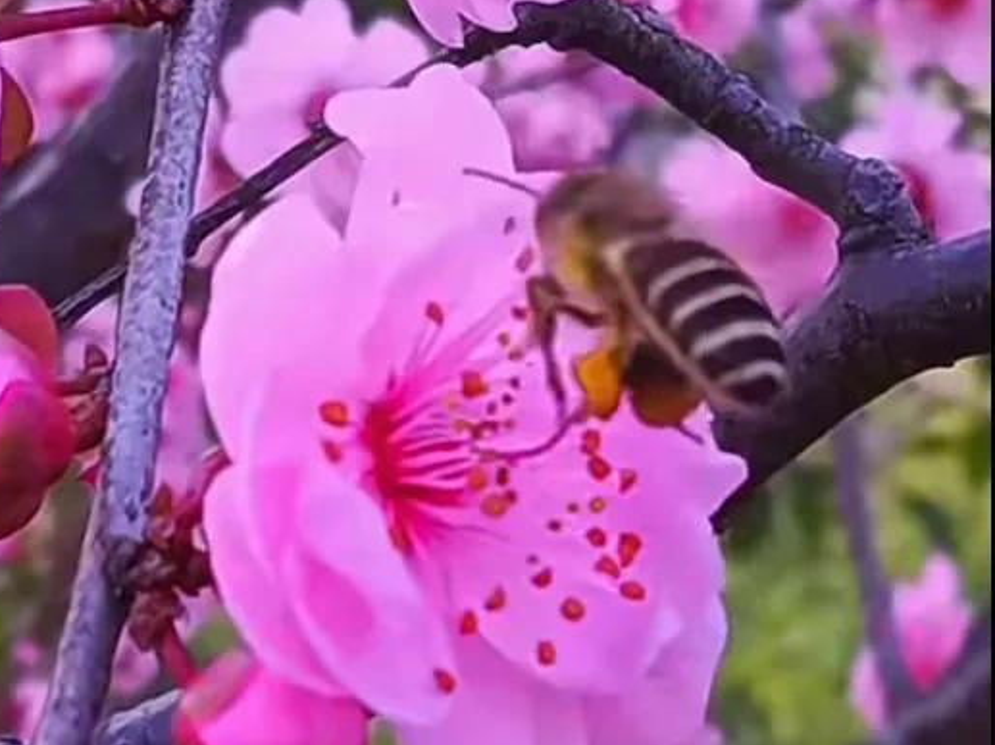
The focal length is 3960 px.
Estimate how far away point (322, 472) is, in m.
0.163
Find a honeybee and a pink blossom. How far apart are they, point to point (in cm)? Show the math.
Honeybee: at (649, 305), depth ≈ 18.3 cm
Pink blossom: at (443, 514), depth ≈ 17.5 cm
Gap in the image plane ≈ 1.3 cm
Depth gap = 18.3 − 17.5 = 0.8 cm
Total distance = √(gap in the image plane² + depth gap²) = √(1.3² + 0.8²) = 1.5 cm
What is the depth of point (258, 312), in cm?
16.4
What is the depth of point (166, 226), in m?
0.160
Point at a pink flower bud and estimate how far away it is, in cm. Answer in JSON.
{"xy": [270, 742], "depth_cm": 15.8}
